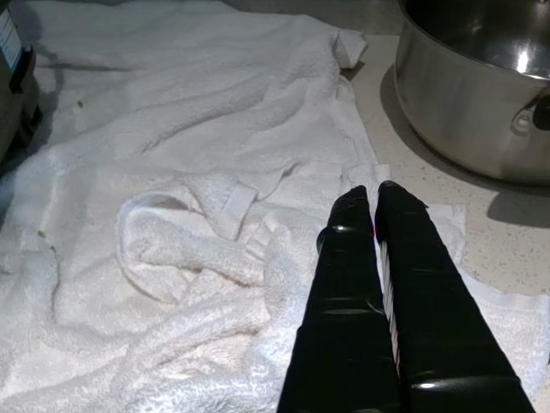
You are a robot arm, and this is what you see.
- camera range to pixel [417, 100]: 43.4 cm
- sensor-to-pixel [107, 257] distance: 39.1 cm
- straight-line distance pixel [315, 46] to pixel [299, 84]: 6.0 cm
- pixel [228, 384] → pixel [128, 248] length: 14.0 cm
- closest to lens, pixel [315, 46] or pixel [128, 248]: pixel [128, 248]
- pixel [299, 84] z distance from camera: 52.5 cm
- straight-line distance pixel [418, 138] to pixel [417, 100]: 5.1 cm
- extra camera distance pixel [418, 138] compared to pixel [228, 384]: 18.9 cm
